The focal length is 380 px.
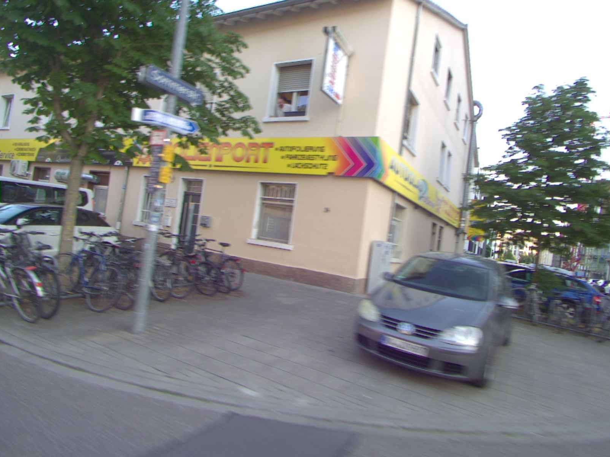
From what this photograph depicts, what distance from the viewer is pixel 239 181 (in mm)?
11961

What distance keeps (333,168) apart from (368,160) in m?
1.04

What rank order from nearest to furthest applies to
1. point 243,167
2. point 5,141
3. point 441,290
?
point 441,290 < point 243,167 < point 5,141

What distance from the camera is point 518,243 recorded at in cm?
1233

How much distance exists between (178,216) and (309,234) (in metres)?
5.39

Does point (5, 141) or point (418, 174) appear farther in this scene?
point (5, 141)

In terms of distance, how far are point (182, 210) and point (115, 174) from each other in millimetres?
3856

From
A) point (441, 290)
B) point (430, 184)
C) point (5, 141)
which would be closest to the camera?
point (441, 290)

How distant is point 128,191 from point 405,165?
1030 centimetres

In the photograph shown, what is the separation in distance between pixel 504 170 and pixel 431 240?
6.62 meters

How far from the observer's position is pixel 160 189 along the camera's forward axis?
5.10 m

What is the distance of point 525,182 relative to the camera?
10.6 meters

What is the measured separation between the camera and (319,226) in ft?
33.9

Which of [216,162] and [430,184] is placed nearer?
[216,162]

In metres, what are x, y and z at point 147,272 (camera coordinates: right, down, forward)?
(-2.03, 0.56, 5.01)

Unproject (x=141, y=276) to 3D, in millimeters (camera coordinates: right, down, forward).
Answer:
(-2098, 597, 4994)

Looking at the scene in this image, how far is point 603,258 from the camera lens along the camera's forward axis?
174 ft

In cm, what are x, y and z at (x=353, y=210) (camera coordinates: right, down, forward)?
(128, -47, 983)

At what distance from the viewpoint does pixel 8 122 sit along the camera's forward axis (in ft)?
68.2

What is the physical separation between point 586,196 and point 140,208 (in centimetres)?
1464

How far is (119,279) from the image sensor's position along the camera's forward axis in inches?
230

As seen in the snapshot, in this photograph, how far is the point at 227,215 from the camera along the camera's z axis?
12054 millimetres

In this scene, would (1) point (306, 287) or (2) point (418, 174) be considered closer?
(1) point (306, 287)
